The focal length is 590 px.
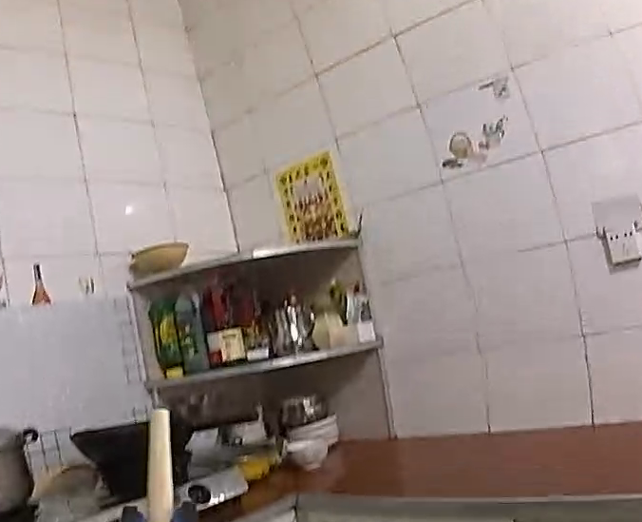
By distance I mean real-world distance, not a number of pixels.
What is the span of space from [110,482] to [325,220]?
3.680 feet

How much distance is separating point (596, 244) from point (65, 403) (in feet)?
5.096

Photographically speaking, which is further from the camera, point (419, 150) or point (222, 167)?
point (222, 167)

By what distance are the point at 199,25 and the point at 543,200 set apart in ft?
5.167

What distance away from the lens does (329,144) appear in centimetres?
198.1

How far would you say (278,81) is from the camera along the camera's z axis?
6.892ft

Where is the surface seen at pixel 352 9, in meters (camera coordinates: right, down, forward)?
(0.155, -0.863, 1.896)

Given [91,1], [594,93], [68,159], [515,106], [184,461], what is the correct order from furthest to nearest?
[91,1] > [68,159] > [515,106] > [594,93] > [184,461]

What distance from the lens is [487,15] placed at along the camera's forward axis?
1.618m

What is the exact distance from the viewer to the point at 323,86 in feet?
6.510

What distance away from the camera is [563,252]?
1.523m

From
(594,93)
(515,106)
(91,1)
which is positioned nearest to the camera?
(594,93)

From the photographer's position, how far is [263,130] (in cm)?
214.8

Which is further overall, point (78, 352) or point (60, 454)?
point (78, 352)

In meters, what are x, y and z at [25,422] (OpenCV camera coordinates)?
(-0.797, 0.431, 1.398)

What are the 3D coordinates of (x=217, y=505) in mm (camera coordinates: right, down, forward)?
(-225, 564, 1259)

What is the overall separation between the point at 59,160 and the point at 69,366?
66.3 centimetres

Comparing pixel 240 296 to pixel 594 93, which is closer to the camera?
pixel 594 93

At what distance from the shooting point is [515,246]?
1610mm

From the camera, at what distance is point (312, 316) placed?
5.867 feet

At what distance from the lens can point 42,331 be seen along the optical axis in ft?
4.971

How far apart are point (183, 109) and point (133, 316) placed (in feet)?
2.939

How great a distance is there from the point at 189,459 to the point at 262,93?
1.377m
